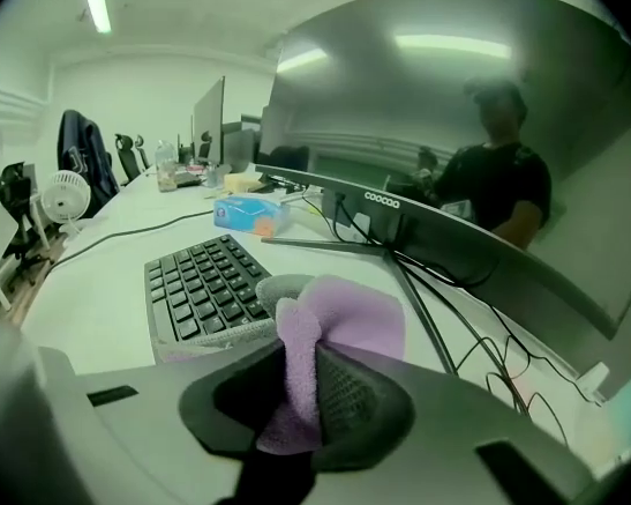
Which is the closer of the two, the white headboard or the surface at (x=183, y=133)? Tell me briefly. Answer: I can't find the white headboard in this picture.
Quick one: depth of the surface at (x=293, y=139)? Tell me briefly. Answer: That's 0.283 metres.
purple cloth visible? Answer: yep
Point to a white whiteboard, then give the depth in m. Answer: I can't find the white whiteboard in this picture.
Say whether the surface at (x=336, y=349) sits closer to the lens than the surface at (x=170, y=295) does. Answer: yep
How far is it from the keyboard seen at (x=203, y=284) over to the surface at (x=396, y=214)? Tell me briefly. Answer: Looks like 0.277 metres.
